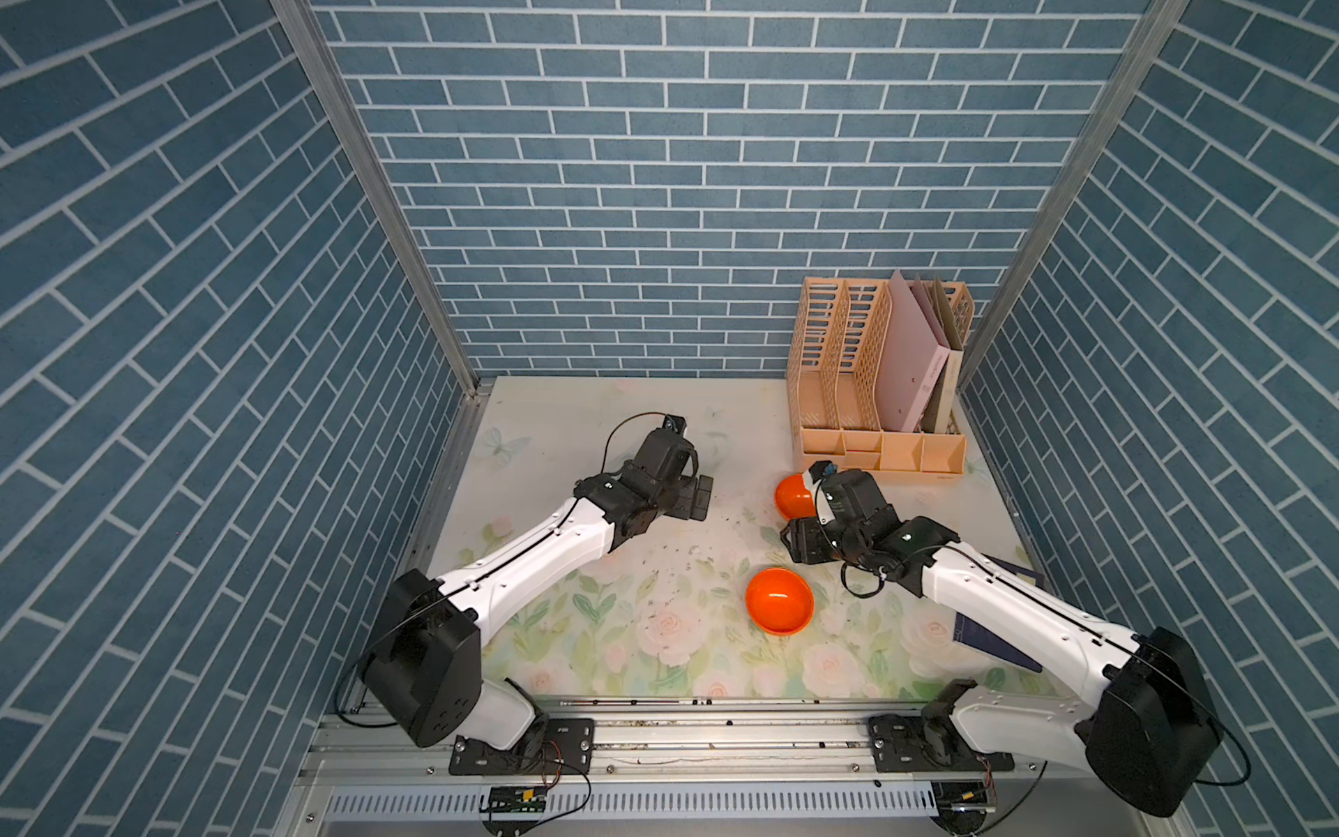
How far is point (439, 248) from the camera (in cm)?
99.9
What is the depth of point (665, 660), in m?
0.834
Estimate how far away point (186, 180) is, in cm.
56.5
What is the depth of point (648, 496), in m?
0.633
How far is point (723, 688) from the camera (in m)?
0.809
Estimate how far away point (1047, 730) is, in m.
0.516
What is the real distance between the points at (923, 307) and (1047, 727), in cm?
67.2
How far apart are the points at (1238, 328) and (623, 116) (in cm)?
88.4
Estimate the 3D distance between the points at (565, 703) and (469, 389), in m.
0.771
